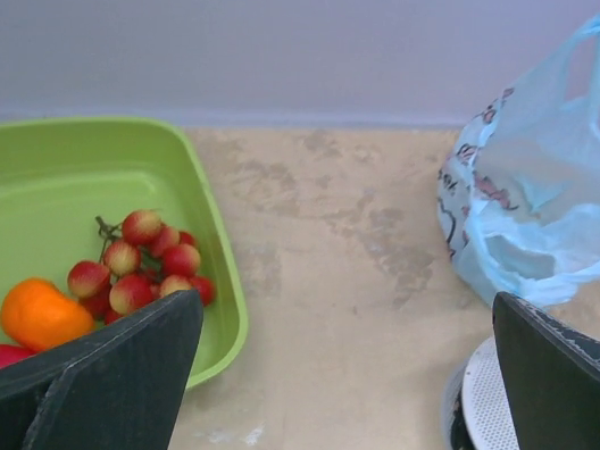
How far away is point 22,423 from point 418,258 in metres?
0.652

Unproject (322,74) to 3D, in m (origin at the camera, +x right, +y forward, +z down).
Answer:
(0.034, 0.775, -0.239)

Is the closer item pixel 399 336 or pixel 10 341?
pixel 10 341

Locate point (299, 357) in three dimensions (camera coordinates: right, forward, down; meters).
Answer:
(-0.001, 0.575, 0.153)

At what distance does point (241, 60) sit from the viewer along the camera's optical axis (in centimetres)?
72.6

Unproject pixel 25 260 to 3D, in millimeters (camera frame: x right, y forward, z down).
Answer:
(-302, 586, 39)

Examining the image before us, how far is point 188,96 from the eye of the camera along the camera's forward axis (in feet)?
2.486

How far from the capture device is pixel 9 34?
63.9 centimetres

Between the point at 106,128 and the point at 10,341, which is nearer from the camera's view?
the point at 10,341

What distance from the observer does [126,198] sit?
26.01 inches

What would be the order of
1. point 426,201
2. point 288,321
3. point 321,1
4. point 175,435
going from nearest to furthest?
point 175,435 → point 288,321 → point 321,1 → point 426,201

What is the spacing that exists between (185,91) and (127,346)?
0.695 m

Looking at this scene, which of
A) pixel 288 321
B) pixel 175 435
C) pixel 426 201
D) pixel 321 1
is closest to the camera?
pixel 175 435

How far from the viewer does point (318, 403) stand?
547 mm

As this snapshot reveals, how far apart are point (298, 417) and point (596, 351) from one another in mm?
484

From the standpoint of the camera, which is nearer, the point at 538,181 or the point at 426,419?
the point at 426,419

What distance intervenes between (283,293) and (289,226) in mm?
105

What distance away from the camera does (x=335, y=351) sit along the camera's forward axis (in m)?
0.588

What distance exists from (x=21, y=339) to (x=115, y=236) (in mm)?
153

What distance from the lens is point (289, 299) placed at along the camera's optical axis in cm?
61.8

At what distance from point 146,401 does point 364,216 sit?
2.041ft

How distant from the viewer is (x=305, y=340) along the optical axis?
1.934ft

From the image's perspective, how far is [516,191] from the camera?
0.796 metres
